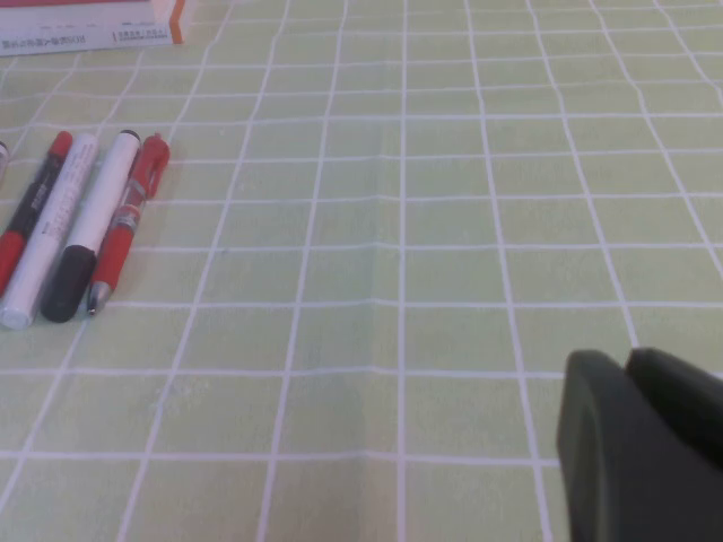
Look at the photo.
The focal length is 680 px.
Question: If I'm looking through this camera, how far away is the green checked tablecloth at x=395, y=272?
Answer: Approx. 12.6 in

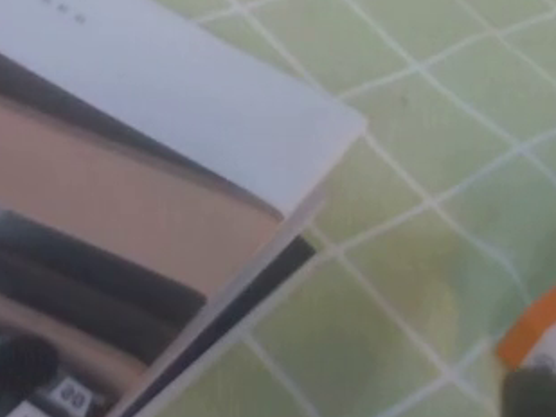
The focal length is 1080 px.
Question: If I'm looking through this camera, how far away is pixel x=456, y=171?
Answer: Approx. 13.4 in

